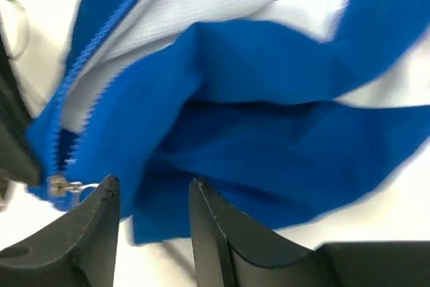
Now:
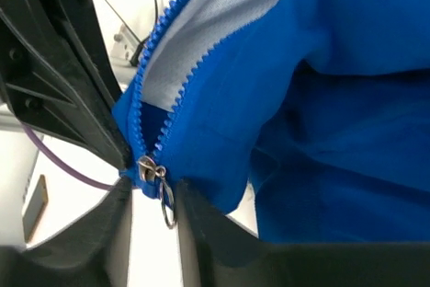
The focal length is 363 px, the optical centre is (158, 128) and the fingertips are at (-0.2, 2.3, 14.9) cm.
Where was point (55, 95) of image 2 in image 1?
out of view
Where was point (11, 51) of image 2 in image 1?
out of view
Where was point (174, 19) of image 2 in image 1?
[90, 58]
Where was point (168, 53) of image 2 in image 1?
[81, 85]
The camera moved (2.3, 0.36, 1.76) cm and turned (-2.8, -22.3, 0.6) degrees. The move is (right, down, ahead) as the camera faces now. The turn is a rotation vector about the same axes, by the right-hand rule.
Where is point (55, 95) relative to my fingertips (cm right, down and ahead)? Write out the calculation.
Match in image 1: out of view, so can't triangulate
Depth by eye ~ 17.7 cm
Right of the camera = (x - centre x) * depth / focal length = (55 - 158) * 17.7 / 363 = -5.0 cm
Down from the camera = (y - centre y) * depth / focal length = (95 - 128) * 17.7 / 363 = -1.6 cm
Offset = (right, down, depth) - fingertips = (-5.0, -1.6, 17.7) - (-0.2, 2.3, 14.9) = (-4.8, -3.9, 2.8) cm
Would closing now pinch that exact spot? no
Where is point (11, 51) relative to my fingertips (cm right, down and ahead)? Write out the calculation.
Match in image 1: out of view, so can't triangulate
Depth by eye ~ 18.0 cm
Right of the camera = (x - centre x) * depth / focal length = (11 - 158) * 18.0 / 363 = -7.3 cm
Down from the camera = (y - centre y) * depth / focal length = (51 - 128) * 18.0 / 363 = -3.8 cm
Offset = (right, down, depth) - fingertips = (-7.3, -3.8, 18.0) - (-0.2, 2.3, 14.9) = (-7.1, -6.1, 3.1) cm
Would closing now pinch that exact spot? no
